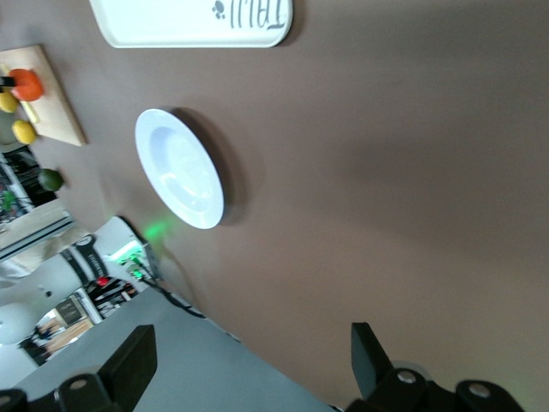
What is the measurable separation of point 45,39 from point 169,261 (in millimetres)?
585

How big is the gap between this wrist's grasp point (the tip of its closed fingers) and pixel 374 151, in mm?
239

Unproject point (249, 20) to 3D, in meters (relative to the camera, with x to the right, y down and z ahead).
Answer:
(-0.030, -0.202, 0.355)

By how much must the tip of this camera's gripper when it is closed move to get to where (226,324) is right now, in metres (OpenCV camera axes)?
(-0.118, 0.246, 0.697)

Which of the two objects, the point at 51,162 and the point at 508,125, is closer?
the point at 508,125

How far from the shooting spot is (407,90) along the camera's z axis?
0.955 feet

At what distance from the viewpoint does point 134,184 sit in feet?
2.601

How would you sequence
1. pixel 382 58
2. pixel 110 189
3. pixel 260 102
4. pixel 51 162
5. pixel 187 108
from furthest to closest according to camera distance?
pixel 51 162 > pixel 110 189 > pixel 187 108 > pixel 260 102 > pixel 382 58

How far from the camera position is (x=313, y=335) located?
599mm

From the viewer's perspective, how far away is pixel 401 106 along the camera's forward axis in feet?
0.986

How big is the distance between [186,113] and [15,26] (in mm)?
615

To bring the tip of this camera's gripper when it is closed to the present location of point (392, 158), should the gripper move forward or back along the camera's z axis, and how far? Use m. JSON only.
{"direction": "forward", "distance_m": 0.168}

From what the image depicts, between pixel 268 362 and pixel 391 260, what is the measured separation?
53.8cm

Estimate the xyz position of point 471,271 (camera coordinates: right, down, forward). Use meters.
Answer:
(0.199, 0.066, 0.336)

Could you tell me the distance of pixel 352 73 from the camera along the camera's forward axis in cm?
31.5

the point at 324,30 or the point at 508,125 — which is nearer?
the point at 508,125

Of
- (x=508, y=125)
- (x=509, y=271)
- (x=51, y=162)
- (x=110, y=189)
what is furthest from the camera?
(x=51, y=162)

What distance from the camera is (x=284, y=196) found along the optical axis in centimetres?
46.5

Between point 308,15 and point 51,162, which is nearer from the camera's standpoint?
point 308,15

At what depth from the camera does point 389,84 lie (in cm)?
29.8

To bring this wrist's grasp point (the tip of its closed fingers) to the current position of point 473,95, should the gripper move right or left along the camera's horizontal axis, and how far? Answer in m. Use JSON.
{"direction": "right", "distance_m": 0.166}

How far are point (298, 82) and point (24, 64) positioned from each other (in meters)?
0.840

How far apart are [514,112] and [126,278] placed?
995 millimetres

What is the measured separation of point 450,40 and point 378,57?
59 millimetres

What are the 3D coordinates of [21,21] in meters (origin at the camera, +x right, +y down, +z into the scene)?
(-0.572, -0.419, 0.742)

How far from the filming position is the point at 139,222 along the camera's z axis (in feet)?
2.978

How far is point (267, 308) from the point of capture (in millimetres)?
666
